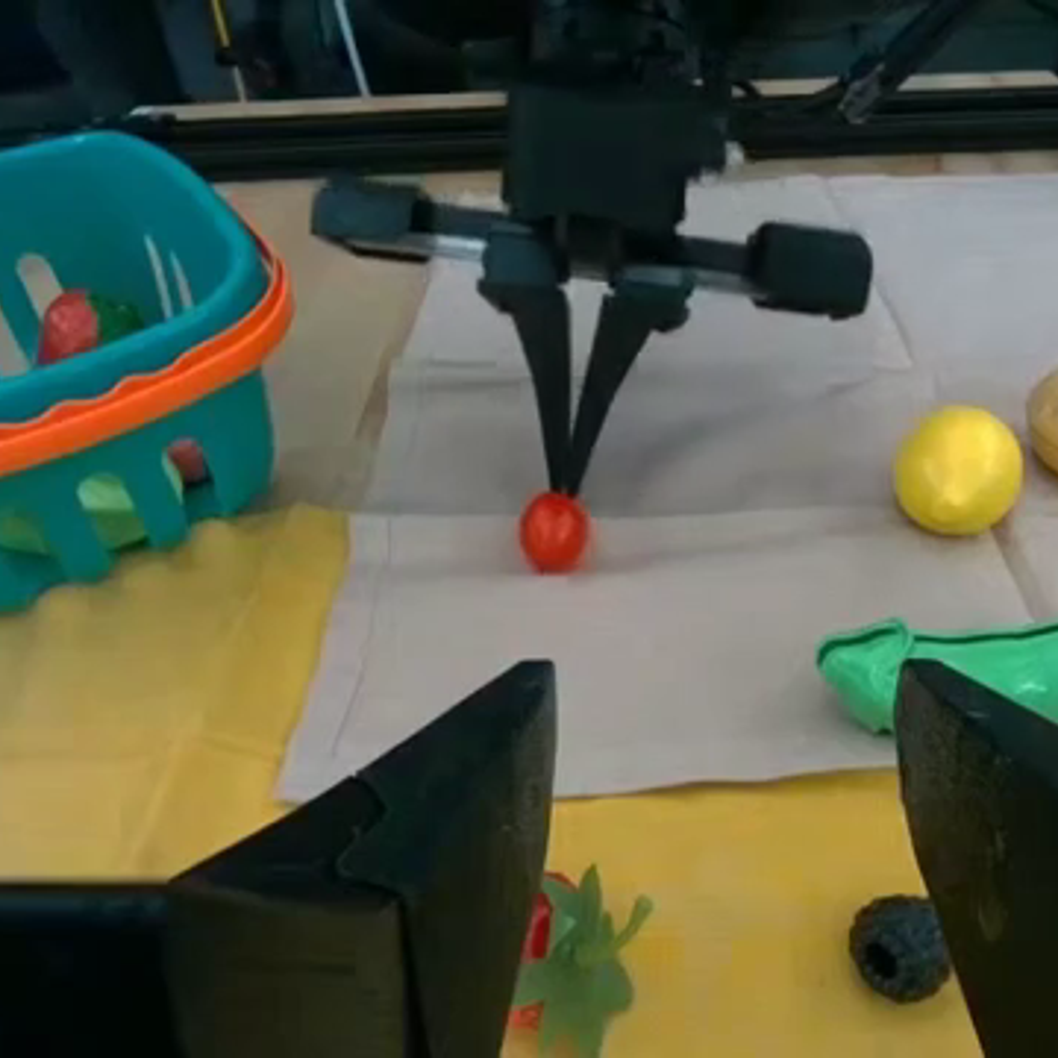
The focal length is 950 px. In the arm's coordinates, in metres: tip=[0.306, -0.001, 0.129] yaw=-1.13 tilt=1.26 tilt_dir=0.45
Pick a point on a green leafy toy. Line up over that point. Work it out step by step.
Green leafy toy: at (574, 983)
Where the gripper would land: below the picture
Gap right in the picture ≈ -0.029 m
Gap up in the picture ≈ 0.028 m
Picture right, in the arm's axes = (cos(yaw), sin(yaw)) = (cos(-1.13), sin(-1.13)) = (0.427, -0.904)
Picture up, in the arm's axes = (-sin(yaw), cos(yaw)) = (0.904, 0.427)
Move = gap right * picture right + gap up * picture up = -0.029 * (0.427, -0.904) + 0.028 * (0.904, 0.427) = (0.013, 0.038) m
Goal = tip + move = (0.306, -0.001) + (0.013, 0.038) = (0.319, 0.037) m
Length of the move = sqrt(0.013^2 + 0.038^2) = 0.040 m
Lined up to begin with (within 0.02 m)? 0.040 >= 0.02, so no
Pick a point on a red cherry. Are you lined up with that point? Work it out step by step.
Red cherry: at (556, 524)
Where the gripper would land: below the picture
Gap right in the picture ≈ -0.043 m
Gap up in the picture ≈ 0.180 m
Picture right, in the arm's axes = (cos(yaw), sin(yaw)) = (cos(-1.13), sin(-1.13)) = (0.427, -0.904)
Picture up, in the arm's axes = (-sin(yaw), cos(yaw)) = (0.904, 0.427)
Move = gap right * picture right + gap up * picture up = -0.043 * (0.427, -0.904) + 0.180 * (0.904, 0.427) = (0.144, 0.116) m
Goal = tip + move = (0.306, -0.001) + (0.144, 0.116) = (0.450, 0.115) m
Length of the move = sqrt(0.144^2 + 0.116^2) = 0.185 m
Lined up (within 0.02 m)? 0.185 >= 0.02, so no
